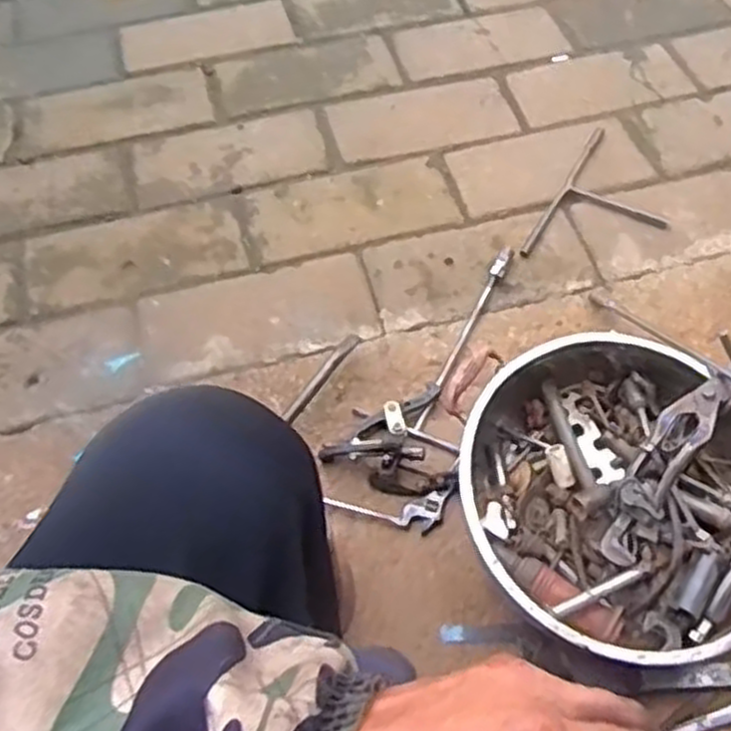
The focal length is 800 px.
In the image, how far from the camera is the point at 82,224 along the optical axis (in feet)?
3.725

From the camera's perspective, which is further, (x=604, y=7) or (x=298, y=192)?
(x=604, y=7)

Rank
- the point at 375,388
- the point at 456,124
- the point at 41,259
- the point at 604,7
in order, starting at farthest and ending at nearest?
1. the point at 604,7
2. the point at 456,124
3. the point at 41,259
4. the point at 375,388

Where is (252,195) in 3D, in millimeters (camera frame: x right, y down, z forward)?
(-165, -254, 1166)

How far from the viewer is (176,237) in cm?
112.9

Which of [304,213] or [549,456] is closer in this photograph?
[549,456]

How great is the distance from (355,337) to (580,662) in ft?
1.467

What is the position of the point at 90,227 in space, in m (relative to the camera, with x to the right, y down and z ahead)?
(-0.388, -0.199, 1.132)

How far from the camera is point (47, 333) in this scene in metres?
1.047

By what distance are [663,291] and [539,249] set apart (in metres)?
0.176

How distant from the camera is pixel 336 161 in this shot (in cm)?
119.6

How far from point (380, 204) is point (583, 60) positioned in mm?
472

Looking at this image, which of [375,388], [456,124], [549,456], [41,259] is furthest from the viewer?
[456,124]

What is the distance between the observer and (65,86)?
1.282 m

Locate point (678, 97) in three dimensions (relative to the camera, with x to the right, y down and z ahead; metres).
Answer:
(0.511, -0.440, 1.255)

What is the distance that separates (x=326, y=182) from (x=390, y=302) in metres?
0.240

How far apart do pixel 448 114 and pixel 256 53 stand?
1.154ft

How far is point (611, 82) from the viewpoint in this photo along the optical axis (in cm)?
127.7

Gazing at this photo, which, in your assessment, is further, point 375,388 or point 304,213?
point 304,213

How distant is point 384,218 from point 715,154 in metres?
0.521

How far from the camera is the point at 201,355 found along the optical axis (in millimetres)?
1019

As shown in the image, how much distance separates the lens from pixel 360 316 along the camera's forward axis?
1.048 meters

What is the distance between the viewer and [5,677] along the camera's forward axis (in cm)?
29.6
